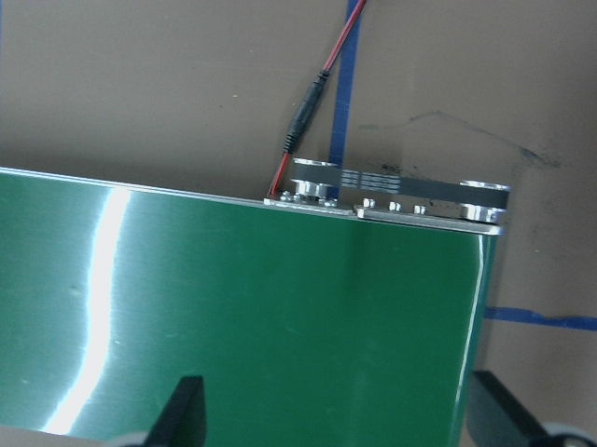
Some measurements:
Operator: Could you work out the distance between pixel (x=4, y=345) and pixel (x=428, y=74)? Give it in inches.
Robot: Approx. 12.4 in.
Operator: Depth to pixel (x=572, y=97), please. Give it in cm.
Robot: Approx. 29.3 cm.
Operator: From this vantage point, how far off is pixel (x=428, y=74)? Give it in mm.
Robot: Approx. 292 mm.
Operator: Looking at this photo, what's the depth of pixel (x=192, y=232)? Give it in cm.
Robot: Approx. 24.1 cm.
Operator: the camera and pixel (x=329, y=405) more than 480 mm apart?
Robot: No.
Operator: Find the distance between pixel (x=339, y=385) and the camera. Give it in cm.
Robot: Approx. 25.0 cm.
